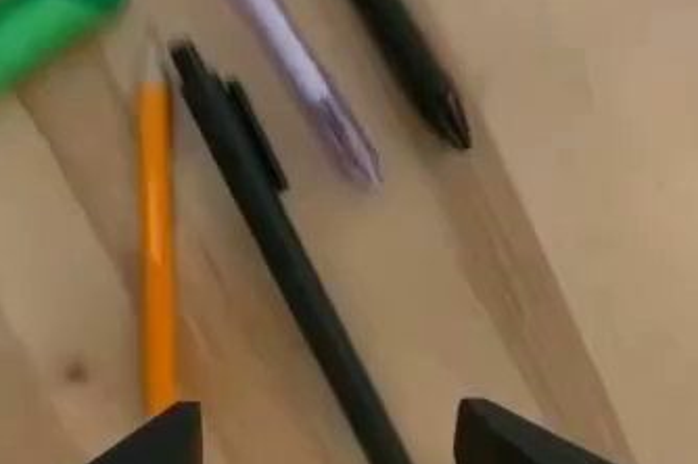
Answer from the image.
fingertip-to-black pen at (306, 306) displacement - Left: 0.2 inches, up: 0.0 inches and forward: 2.4 inches
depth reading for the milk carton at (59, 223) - No milk carton in view
